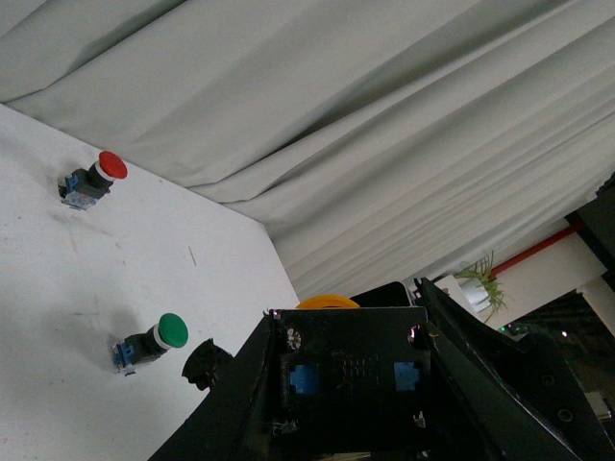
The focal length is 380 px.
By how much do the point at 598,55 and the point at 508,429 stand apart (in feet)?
3.568

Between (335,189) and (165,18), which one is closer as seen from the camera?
(165,18)

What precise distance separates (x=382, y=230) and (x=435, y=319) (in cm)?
106.9

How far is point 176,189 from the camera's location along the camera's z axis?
719 millimetres

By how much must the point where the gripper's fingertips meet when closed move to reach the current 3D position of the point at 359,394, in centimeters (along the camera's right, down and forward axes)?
(0.2, 1.1, -2.3)

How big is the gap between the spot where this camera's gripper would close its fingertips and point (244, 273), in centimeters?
70.8

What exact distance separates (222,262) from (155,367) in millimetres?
304

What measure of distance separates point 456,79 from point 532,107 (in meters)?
0.289

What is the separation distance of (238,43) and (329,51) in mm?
142

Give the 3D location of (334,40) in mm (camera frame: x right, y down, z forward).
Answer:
(37, -276, 538)

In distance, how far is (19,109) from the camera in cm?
46.2

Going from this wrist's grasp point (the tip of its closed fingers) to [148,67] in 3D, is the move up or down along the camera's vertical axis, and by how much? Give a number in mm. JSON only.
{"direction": "up", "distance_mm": 223}

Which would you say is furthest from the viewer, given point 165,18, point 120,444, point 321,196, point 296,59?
point 321,196

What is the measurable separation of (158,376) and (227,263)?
0.323 meters

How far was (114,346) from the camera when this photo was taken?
0.400 m

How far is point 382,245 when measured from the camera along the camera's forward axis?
1340 millimetres

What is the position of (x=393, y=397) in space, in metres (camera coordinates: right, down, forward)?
(0.017, 0.033, 0.079)

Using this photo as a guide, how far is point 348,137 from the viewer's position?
0.796m

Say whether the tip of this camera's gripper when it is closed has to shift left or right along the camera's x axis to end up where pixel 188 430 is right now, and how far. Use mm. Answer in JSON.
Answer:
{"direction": "left", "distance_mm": 28}

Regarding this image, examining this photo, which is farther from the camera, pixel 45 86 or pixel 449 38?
pixel 449 38

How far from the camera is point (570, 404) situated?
6.41 inches

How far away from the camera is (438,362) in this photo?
8.1 cm

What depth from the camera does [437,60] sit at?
0.672m

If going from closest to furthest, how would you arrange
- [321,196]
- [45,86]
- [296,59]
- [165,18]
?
[165,18], [45,86], [296,59], [321,196]

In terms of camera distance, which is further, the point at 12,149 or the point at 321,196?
the point at 321,196

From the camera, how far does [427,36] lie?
616mm

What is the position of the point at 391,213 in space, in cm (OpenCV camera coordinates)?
(25.1, -6.7, 115.8)
